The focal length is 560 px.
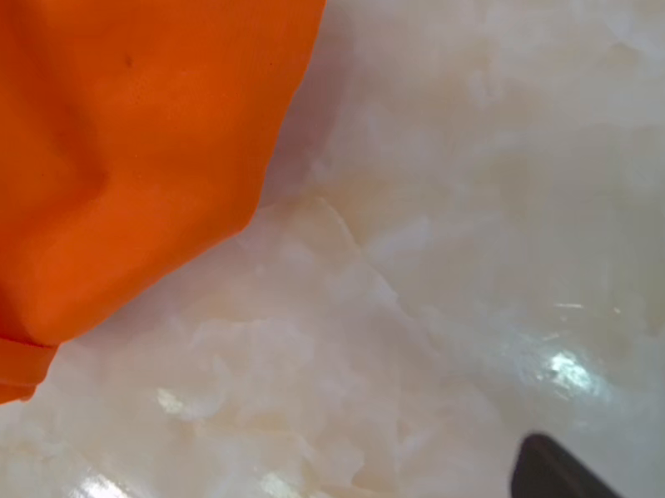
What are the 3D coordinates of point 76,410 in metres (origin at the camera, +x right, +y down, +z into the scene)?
(-0.109, 0.063, 0.234)

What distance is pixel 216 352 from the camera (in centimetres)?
22.6

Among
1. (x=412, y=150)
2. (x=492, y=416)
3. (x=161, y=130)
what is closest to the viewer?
(x=161, y=130)

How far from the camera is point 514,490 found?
11.2 centimetres

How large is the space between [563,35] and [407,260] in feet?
0.331

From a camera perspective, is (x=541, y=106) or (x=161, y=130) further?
(x=541, y=106)

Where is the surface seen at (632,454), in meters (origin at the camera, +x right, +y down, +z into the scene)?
(0.087, 0.055, 0.195)

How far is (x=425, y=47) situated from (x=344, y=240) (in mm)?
83

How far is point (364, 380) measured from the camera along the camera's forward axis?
0.701 feet

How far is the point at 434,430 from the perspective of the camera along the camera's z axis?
0.676ft

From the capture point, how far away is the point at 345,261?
223 millimetres

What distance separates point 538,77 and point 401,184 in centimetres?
6.3

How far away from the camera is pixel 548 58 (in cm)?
22.1

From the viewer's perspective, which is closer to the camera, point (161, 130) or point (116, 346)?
point (161, 130)

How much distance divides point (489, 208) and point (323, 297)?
0.225ft

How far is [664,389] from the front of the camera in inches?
7.71

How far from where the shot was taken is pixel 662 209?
20.5 centimetres

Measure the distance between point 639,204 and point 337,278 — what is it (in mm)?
105

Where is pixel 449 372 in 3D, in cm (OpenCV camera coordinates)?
(3.8, 3.8, 20.9)

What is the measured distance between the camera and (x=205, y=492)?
0.218 meters

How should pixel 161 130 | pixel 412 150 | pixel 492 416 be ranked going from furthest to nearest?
pixel 412 150
pixel 492 416
pixel 161 130

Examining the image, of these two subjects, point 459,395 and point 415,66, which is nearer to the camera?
point 459,395

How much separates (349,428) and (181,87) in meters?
0.130
